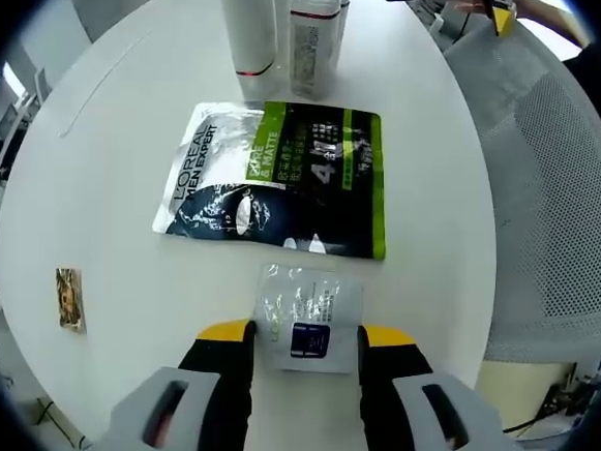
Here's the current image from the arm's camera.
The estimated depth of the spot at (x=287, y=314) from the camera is 4.9 in.
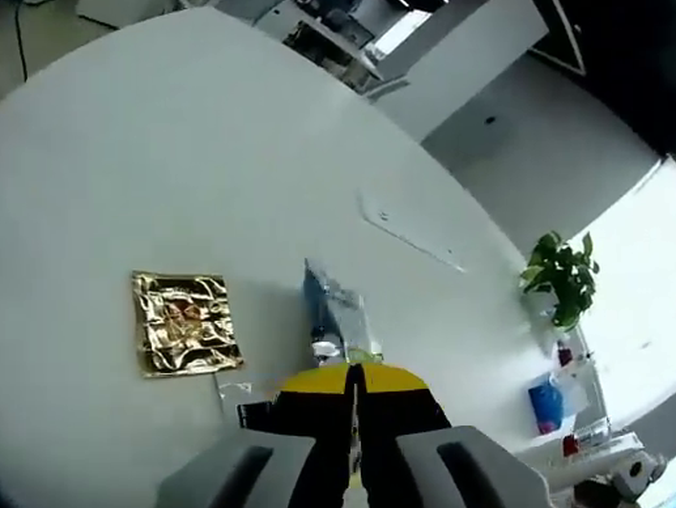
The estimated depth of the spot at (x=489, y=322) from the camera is 19.2 in.
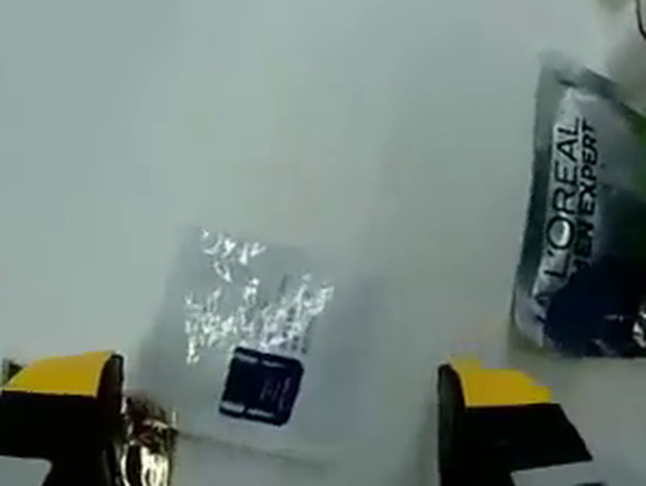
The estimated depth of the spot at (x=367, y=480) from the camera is 5.3 in.
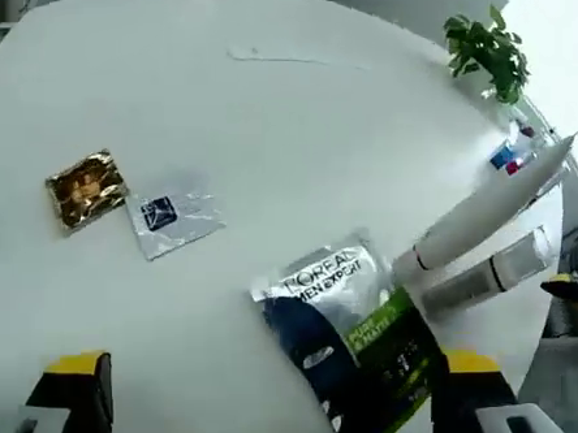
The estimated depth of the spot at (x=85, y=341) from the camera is 4.8 in.
